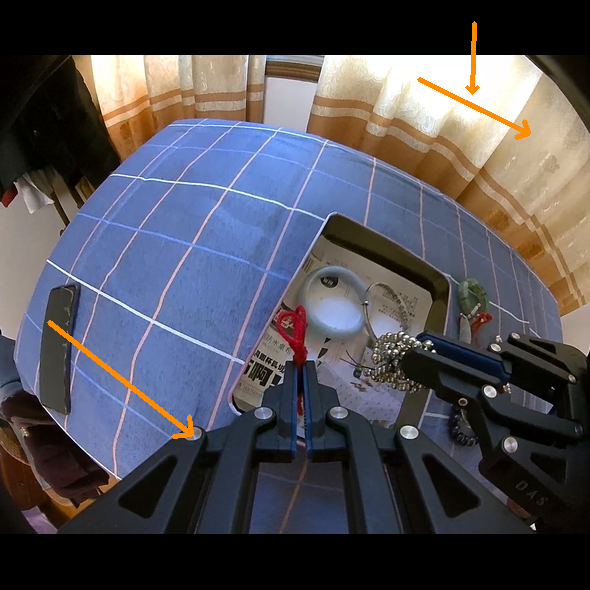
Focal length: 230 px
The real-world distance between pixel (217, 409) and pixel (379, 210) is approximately thirty-one centimetres.
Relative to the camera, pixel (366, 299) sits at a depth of twenty-one centimetres.
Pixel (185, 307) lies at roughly twenty centimetres from the camera.
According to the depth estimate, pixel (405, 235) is twenty-eight centimetres from the camera.
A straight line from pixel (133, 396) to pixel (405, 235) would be thirty-seven centimetres long.
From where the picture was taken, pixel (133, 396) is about sixteen centimetres away.
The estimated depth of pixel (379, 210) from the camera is twenty-nine centimetres.
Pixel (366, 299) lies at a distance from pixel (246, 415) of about seventeen centimetres.
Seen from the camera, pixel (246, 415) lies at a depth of seven centimetres.
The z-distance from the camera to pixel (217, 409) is seventeen centimetres.
